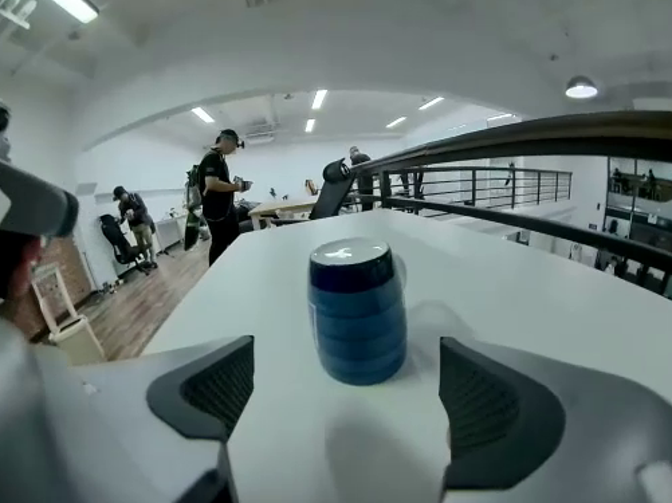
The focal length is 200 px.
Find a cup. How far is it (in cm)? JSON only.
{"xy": [357, 310], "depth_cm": 11.7}
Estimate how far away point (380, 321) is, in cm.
12.1
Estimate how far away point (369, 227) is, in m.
0.577
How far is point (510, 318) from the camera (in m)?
0.164
